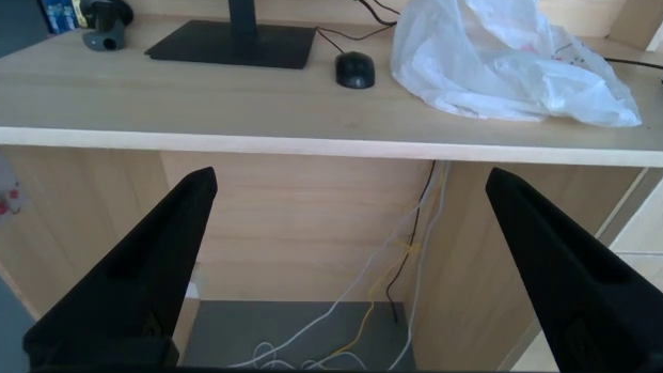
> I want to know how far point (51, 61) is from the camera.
Depth: 44.0 centimeters.
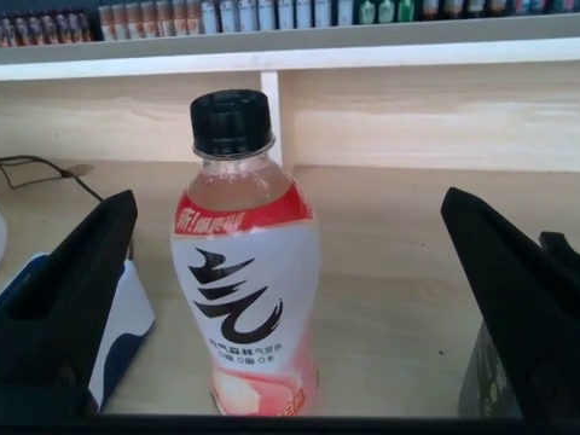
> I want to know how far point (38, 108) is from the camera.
Depth: 48.8 centimeters.
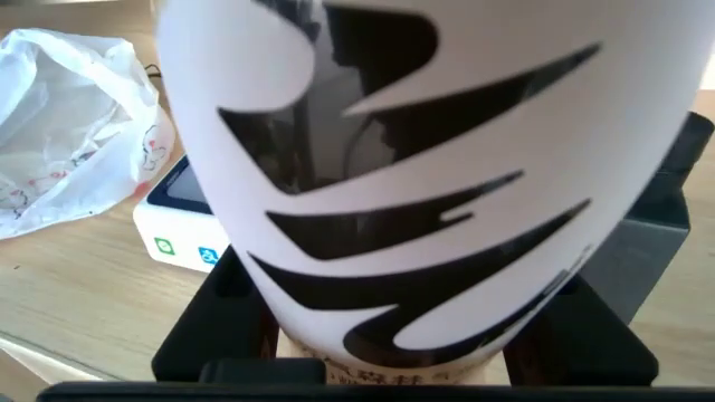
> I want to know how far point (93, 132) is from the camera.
Depth: 46.2 centimeters.
